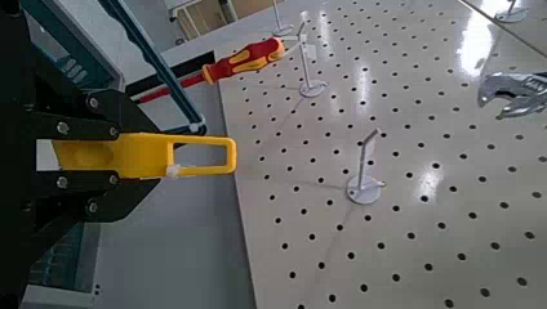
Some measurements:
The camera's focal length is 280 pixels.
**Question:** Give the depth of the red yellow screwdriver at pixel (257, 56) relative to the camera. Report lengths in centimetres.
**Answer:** Depth: 32.0 cm.

